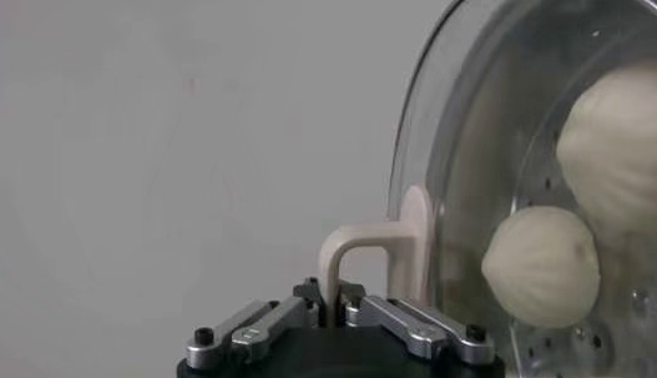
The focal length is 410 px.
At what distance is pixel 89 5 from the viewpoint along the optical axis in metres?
0.47

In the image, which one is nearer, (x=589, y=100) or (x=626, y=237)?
(x=589, y=100)

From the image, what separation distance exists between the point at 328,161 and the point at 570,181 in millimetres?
337

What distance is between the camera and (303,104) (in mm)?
512

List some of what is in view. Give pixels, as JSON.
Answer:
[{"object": "glass", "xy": [489, 121]}]

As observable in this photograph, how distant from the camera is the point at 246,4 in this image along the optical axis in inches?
19.25

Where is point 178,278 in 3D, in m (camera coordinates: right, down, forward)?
(-0.199, 0.119, 0.530)

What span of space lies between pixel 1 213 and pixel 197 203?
0.26m

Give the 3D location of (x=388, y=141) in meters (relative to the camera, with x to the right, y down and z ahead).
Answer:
(0.075, -0.060, 0.526)

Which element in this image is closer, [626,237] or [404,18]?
[626,237]

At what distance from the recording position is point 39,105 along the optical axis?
48.6cm

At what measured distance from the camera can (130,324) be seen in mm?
534

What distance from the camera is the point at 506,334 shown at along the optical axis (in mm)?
317

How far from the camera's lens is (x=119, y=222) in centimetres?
51.5

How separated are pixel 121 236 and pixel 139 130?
0.14 metres

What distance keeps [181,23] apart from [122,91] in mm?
111

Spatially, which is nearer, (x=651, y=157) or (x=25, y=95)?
(x=651, y=157)

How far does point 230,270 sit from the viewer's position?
53.3cm
